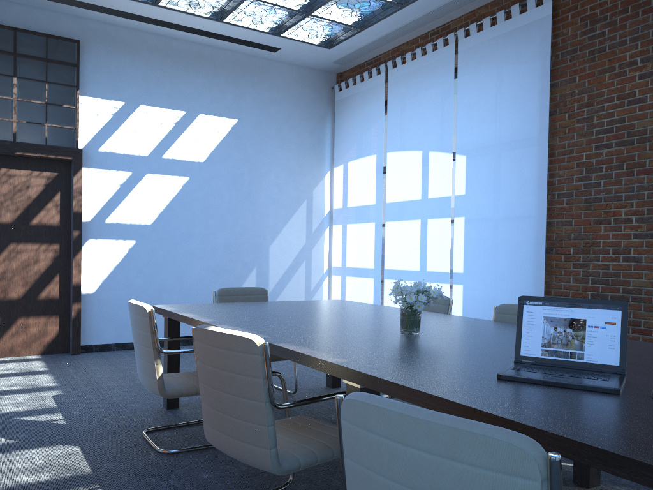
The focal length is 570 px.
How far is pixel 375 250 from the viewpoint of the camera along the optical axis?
25.1 feet

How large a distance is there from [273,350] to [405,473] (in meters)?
1.54

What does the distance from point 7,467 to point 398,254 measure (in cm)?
504

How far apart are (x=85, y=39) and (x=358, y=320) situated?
5.29 m

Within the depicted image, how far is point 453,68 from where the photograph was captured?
642 centimetres

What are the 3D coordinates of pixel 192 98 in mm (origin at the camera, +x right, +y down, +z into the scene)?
(-1761, -2227, 7450)

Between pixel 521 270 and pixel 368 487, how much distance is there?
4.71 m

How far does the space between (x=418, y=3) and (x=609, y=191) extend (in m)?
2.94

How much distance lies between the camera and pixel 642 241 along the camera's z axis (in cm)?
467

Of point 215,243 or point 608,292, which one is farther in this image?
point 215,243

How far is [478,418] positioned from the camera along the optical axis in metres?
1.59

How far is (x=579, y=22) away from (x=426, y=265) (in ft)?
9.72

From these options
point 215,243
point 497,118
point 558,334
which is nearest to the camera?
point 558,334

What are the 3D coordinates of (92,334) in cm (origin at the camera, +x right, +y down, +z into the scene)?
(-284, 82, 688)

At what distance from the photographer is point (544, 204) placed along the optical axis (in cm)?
538

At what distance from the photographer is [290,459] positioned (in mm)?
2330

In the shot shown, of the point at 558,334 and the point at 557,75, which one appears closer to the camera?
the point at 558,334

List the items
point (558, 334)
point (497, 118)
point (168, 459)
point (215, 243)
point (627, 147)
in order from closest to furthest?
point (558, 334), point (168, 459), point (627, 147), point (497, 118), point (215, 243)

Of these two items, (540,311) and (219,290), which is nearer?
(540,311)

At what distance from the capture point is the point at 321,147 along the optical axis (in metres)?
8.52

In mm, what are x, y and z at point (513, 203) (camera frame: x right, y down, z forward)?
(1881, -642, 5698)

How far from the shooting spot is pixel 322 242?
8586mm

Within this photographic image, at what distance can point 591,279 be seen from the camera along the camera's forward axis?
16.6 feet
